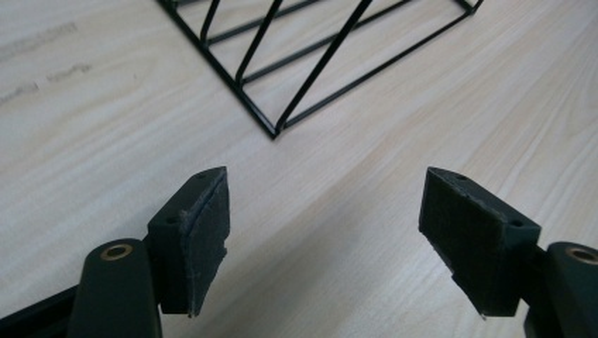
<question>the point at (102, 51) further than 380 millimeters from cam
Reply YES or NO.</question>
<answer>NO</answer>
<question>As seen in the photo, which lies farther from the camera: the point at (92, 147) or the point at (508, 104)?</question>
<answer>the point at (508, 104)</answer>
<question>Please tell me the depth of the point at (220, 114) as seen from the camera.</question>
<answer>152 millimeters</answer>
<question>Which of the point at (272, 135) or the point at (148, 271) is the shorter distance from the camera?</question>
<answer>the point at (148, 271)</answer>
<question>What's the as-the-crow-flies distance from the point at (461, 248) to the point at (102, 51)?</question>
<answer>178 millimeters</answer>
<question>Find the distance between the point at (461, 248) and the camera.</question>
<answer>80 millimeters</answer>
